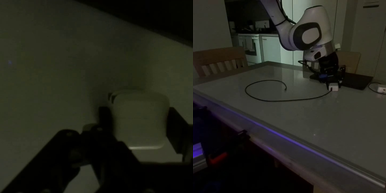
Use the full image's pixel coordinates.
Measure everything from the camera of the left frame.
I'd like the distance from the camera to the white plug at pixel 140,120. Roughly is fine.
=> About 15 centimetres.
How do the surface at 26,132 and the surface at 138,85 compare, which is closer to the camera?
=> The surface at 26,132, it seems.
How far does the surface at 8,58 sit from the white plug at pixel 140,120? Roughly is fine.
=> My estimate is 11 centimetres.
